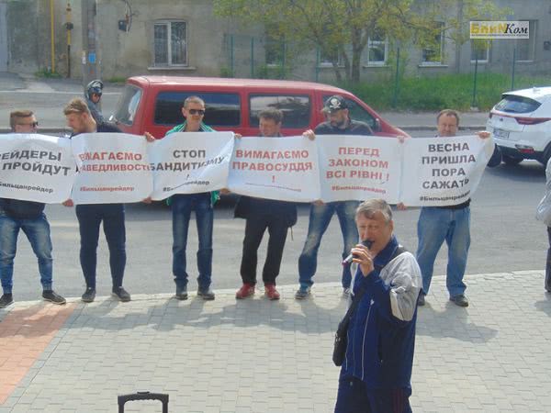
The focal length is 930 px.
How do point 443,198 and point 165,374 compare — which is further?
point 443,198

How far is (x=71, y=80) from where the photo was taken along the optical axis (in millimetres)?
33250

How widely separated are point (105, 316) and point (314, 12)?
22.6 m

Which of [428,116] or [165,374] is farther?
[428,116]

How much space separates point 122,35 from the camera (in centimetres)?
3334

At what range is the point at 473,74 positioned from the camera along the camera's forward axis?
3644cm

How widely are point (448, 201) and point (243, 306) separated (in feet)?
7.18

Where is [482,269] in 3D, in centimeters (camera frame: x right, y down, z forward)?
(238, 72, 1066)

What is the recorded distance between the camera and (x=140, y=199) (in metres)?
9.12

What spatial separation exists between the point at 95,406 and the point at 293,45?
26.8m

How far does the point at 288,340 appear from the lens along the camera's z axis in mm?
7789

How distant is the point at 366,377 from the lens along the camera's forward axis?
16.3 feet

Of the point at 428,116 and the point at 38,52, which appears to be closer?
the point at 428,116

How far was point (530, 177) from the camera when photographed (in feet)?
56.4

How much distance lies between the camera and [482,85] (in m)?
32.6

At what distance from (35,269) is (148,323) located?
2.56 metres

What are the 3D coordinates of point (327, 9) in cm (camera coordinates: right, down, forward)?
(165, -626, 2947)

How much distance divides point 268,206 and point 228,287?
1197 millimetres

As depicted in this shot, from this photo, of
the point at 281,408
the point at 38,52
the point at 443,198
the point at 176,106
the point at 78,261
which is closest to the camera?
the point at 281,408

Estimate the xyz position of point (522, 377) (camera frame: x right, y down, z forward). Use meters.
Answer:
(1.88, 1.31, 7.07)

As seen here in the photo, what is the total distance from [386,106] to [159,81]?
16788 mm

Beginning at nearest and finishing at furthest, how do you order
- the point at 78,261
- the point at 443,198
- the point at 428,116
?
the point at 443,198
the point at 78,261
the point at 428,116

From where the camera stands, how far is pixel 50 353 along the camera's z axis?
7402mm
